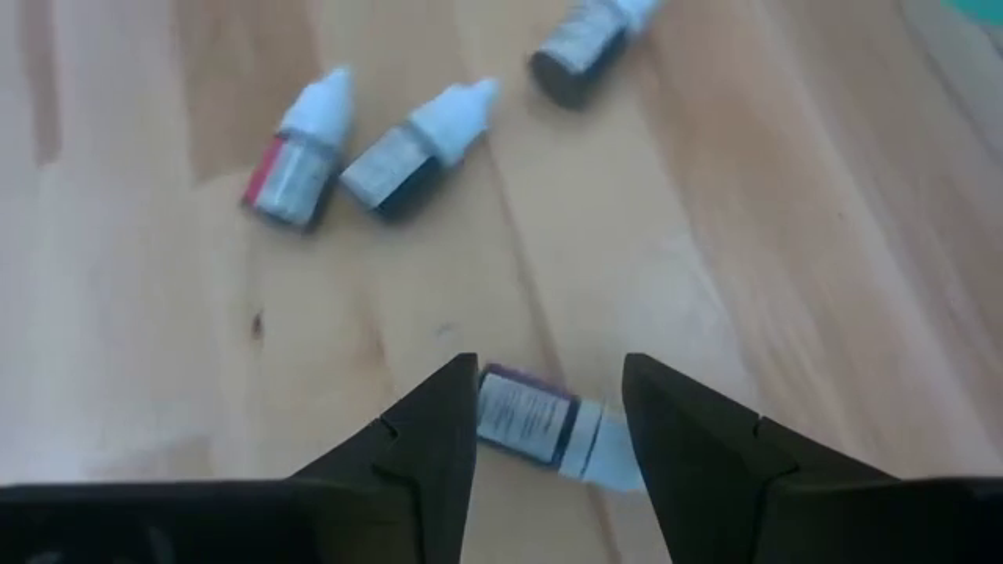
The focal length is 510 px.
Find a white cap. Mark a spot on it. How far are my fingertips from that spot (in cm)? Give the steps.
Where the fingertips would meet: at (552, 371), depth ≈ 10.9 cm
White cap: at (450, 118), depth ≈ 13.2 cm
Ahead = object depth - fingertip depth = 13.2 - 10.9 = 2.3 cm
Right of the fingertips ≈ -2.4 cm
Down from the fingertips ≈ -6.2 cm
Total distance = sqrt(ahead^2 + right^2 + down^2) = sqrt(2.3^2 + (-2.4)^2 + (-6.2)^2) = 7.0 cm
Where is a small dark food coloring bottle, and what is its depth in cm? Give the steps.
Pixel: (541, 423)
Edges: (548, 467), (577, 396)
Span in the image = sqrt((577 - 548)^2 + (467 - 396)^2) = 77 px
Actual span ≈ 1.7 cm
Distance from the camera = focal length * actual span / span in the image = 510 * 1.7 / 77 = 11.3 cm
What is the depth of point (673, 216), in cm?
13.5
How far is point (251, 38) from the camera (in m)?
0.166
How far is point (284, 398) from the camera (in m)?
0.136
